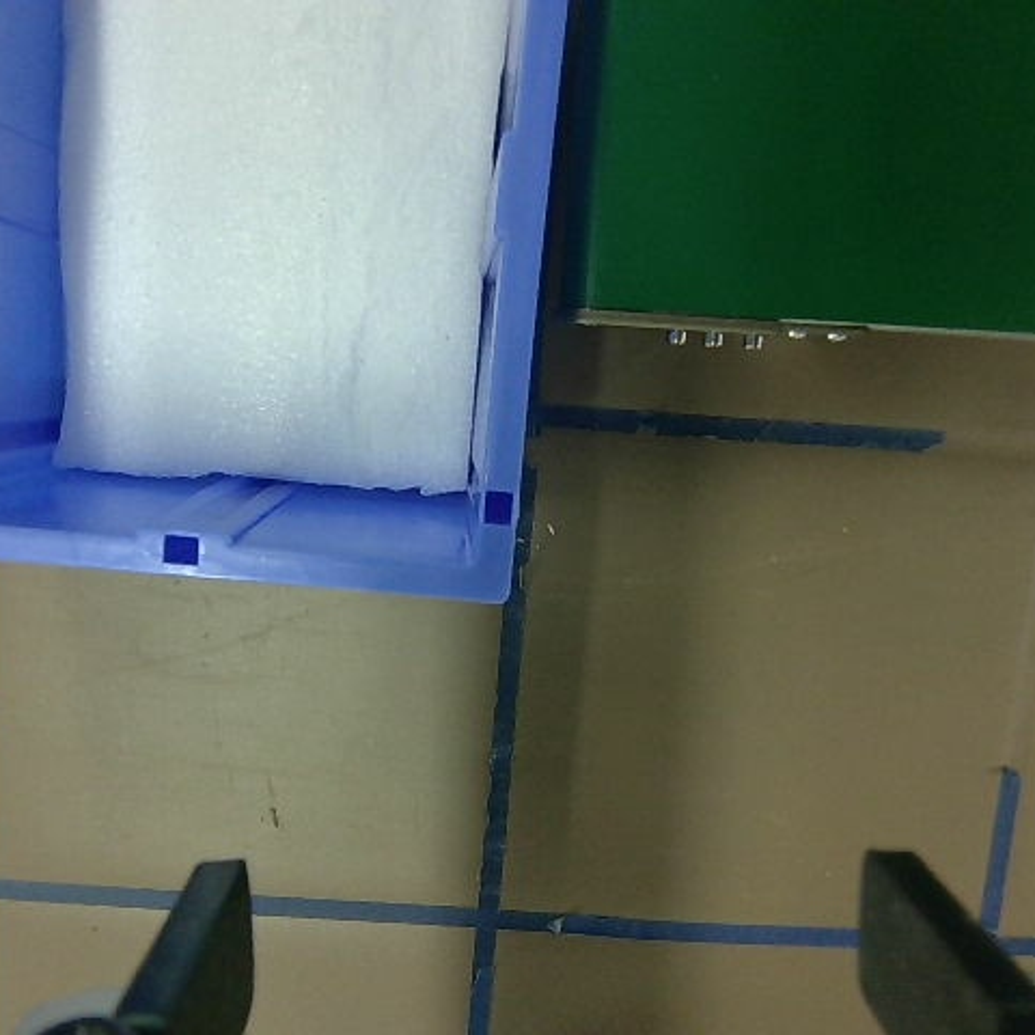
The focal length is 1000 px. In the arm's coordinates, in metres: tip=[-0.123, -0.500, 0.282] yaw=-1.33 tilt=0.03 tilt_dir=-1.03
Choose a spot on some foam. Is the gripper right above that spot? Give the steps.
Foam: pixel (279, 160)
Going straight down, the gripper lands at: (484, 582)
Offset right in the image ≈ -0.077 m
Offset up in the image ≈ 0.176 m
Image right, in the arm's axes = (cos(yaw), sin(yaw)) = (cos(-1.33), sin(-1.33)) = (0.238, -0.971)
Image up, in the arm's axes = (-sin(yaw), cos(yaw)) = (0.971, 0.238)
Move = offset right × image right + offset up × image up = -0.077 × (0.238, -0.971) + 0.176 × (0.971, 0.238) = (0.153, 0.117) m
New position = tip + move = (-0.123, -0.500) + (0.153, 0.117) = (0.030, -0.383) m
Distance to move = √(0.153² + 0.117²) = 0.193 m
Lined up (within 0.02 m)? 0.193 ≥ 0.02, so no
